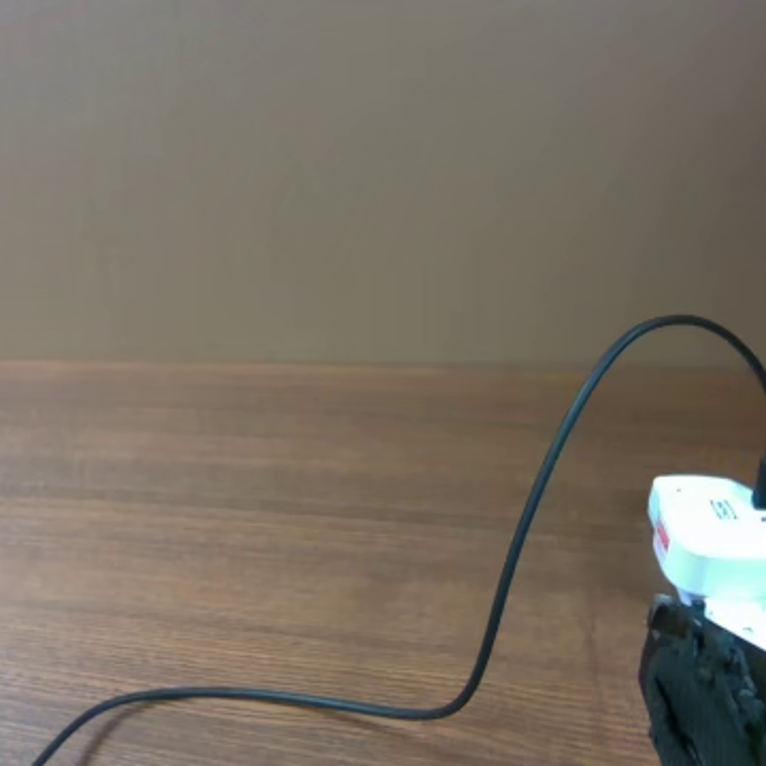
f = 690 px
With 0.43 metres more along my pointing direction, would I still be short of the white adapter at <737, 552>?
no

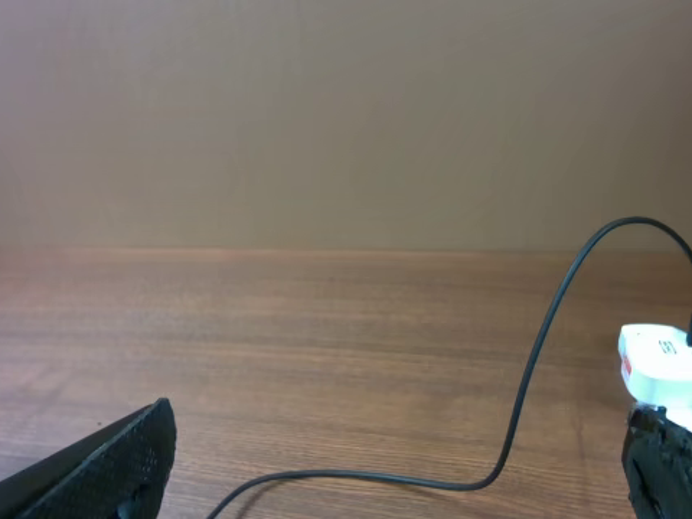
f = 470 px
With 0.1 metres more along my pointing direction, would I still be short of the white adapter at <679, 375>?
yes

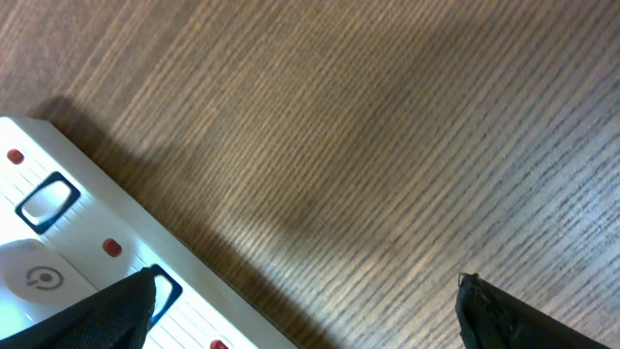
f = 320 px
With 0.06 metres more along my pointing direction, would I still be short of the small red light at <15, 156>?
no

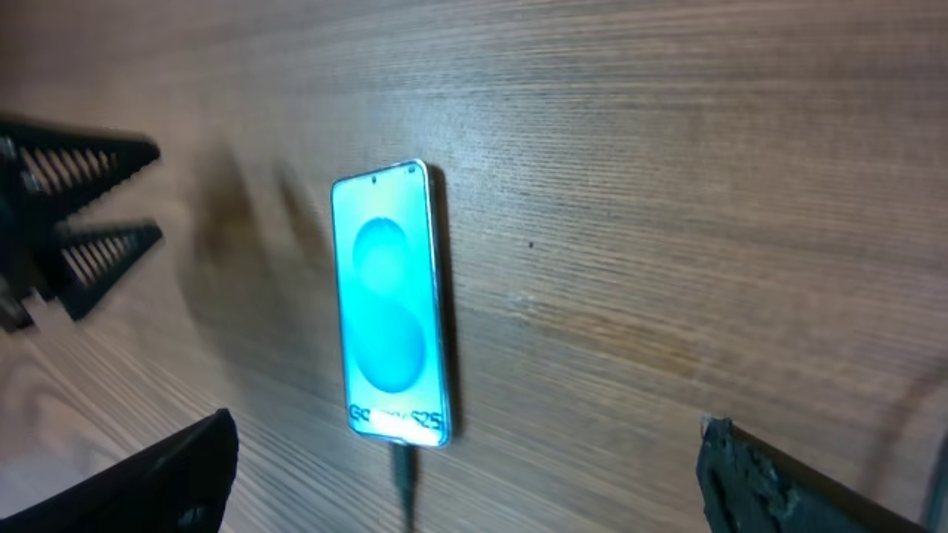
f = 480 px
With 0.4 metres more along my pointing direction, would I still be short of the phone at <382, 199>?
no

